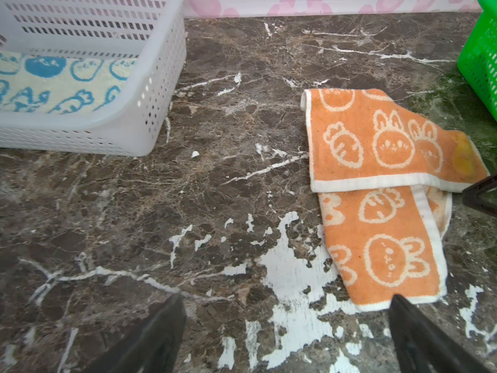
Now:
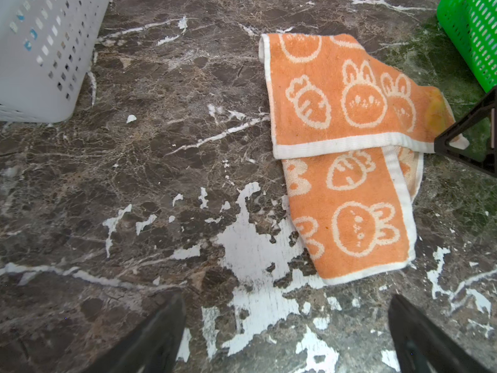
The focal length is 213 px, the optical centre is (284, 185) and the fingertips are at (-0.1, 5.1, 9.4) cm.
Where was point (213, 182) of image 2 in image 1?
[259, 210]
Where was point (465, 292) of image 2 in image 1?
out of view
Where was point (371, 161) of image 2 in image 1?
[400, 198]
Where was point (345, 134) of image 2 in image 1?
[376, 173]
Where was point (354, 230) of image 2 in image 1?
[385, 261]
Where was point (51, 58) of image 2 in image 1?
[142, 108]
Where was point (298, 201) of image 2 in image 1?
[333, 230]
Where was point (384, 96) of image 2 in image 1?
[411, 141]
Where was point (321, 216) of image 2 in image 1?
[354, 245]
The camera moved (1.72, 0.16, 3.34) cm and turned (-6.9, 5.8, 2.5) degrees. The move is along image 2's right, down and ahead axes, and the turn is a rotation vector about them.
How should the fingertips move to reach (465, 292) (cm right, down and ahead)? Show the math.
In image 1: out of view, so can't triangulate
Estimated depth ≈ 21.3 cm
Right of the camera ≈ 18.3 cm
Down from the camera ≈ 10.0 cm
From the fingertips = (right, down, depth) - fingertips = (18.3, 10.0, 21.3) - (-0.1, 5.1, 9.4) = (18.4, 4.9, 11.9) cm
Would closing now pinch that exact spot? no
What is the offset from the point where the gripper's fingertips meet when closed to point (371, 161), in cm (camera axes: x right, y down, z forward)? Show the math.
In image 1: (400, 198)
Lens distortion: small
With the camera's turn undone = (400, 198) rotated by (6.9, -5.8, -2.5) degrees = (373, 168)
Disparity in y = 168 - 161 = 7 px, too small to triangulate
Estimated depth ≈ 23.2 cm
Right of the camera ≈ 9.5 cm
Down from the camera ≈ -2.4 cm
From the fingertips = (right, down, depth) - fingertips = (9.5, -2.4, 23.2) - (-0.1, 5.1, 9.4) = (9.6, -7.5, 13.8) cm
Would closing now pinch that exact spot? no
